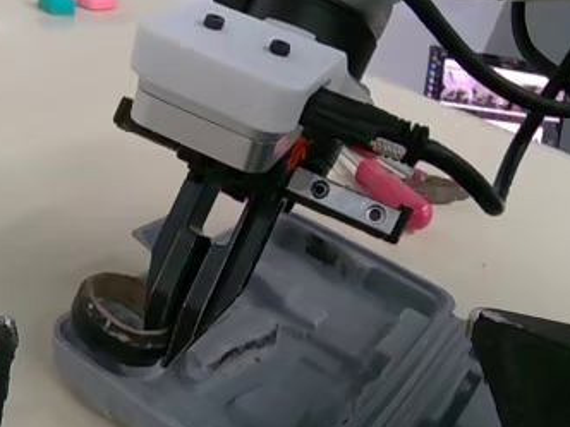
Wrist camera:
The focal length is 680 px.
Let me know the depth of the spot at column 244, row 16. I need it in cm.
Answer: Depth: 19.0 centimetres.
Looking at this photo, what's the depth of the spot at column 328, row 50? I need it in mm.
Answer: Roughly 191 millimetres from the viewpoint.
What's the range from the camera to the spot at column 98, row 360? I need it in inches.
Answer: Close to 9.9 inches.
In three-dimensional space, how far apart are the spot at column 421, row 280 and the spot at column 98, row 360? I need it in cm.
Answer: Somewhere around 19.4 centimetres.
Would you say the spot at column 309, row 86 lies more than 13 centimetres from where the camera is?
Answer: yes
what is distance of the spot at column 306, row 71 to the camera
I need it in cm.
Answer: I'd estimate 17.8 centimetres.
